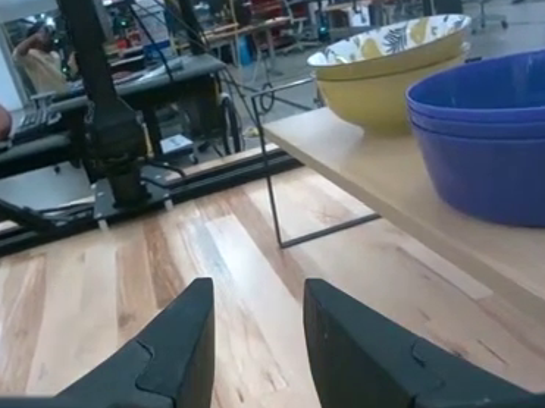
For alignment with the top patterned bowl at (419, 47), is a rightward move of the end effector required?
Yes.
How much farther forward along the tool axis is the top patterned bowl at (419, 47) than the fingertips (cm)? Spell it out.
Twenty-four centimetres.
